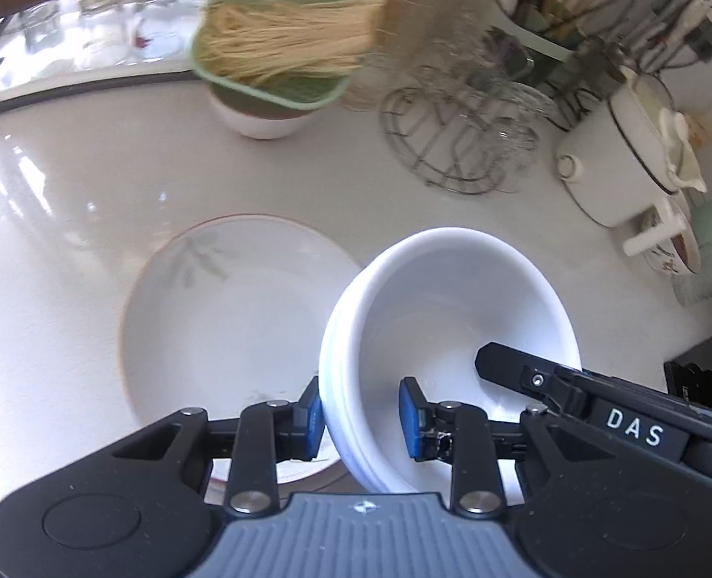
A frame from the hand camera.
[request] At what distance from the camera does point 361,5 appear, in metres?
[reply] 0.247
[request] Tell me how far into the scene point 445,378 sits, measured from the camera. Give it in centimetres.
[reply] 18.2
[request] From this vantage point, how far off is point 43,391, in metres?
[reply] 0.216
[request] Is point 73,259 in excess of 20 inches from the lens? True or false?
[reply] False
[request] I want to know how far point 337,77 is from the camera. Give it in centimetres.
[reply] 27.0
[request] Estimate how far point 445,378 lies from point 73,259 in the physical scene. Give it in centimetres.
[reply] 29.0
